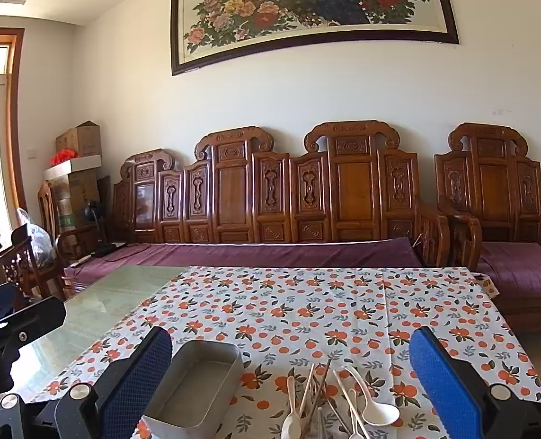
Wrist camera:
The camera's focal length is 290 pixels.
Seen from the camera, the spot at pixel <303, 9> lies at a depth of 1415 millimeters.
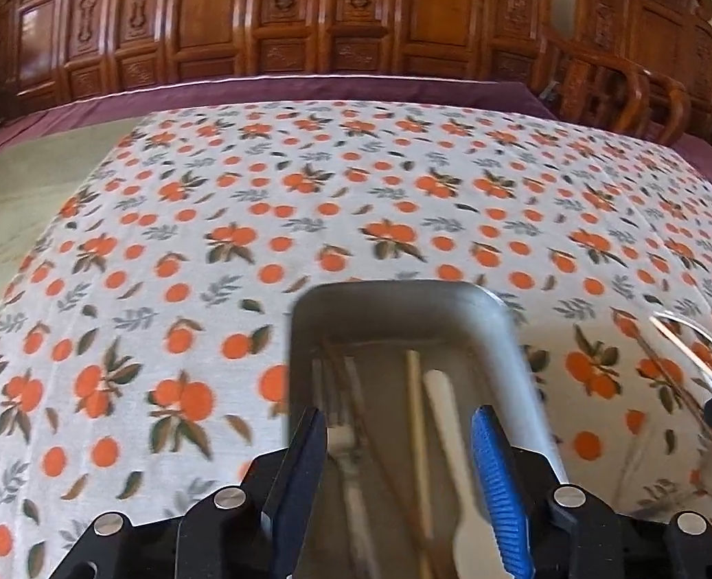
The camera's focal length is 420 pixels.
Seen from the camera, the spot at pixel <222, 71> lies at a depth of 1138 millimeters.
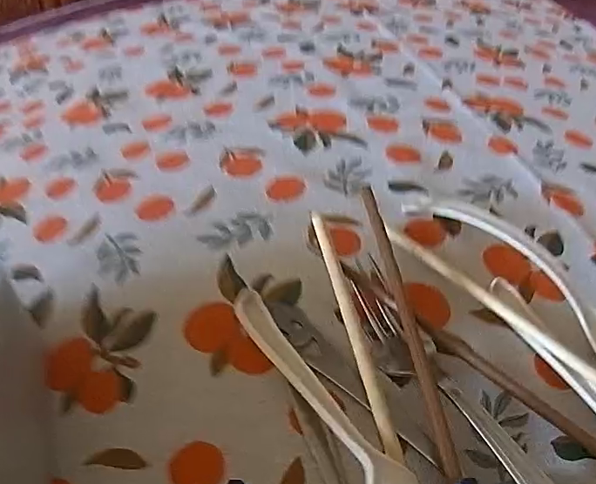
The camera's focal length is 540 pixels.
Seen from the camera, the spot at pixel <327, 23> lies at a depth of 500 millimeters.
